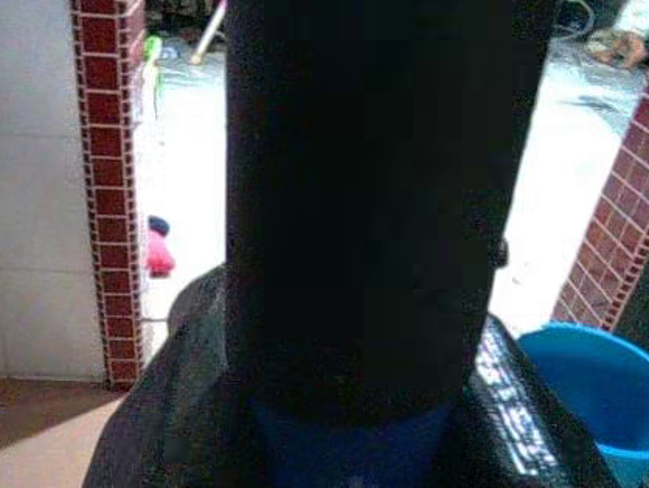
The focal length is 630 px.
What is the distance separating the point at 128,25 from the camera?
2.652ft

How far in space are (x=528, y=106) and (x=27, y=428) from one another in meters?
1.133

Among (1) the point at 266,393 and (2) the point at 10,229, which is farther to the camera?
(2) the point at 10,229

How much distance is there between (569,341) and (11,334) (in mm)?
936

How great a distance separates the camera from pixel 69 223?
0.944 metres

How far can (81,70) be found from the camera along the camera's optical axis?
823mm

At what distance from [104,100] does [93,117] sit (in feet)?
0.100

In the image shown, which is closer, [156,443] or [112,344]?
[156,443]

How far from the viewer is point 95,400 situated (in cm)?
109.1

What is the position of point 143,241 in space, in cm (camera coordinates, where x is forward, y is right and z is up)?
(104.4, -30.6, 0.5)

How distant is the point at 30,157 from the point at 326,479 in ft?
3.080

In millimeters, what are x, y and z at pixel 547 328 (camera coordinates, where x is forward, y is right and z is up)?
(1050, 354, -136)

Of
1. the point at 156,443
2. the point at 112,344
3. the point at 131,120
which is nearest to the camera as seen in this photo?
the point at 156,443

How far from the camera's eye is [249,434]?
0.199 feet

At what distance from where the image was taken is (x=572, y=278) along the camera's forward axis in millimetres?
1315

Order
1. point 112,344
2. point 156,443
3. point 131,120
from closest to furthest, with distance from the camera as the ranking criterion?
point 156,443 → point 131,120 → point 112,344

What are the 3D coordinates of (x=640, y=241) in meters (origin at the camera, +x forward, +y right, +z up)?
(1.128, 0.532, 0.004)

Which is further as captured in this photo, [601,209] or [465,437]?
[601,209]

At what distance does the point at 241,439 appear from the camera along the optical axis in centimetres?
5.9

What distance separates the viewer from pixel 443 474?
65mm

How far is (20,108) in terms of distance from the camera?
0.844m

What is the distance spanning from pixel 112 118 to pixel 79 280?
29.3 centimetres

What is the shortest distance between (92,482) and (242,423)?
0.015 metres
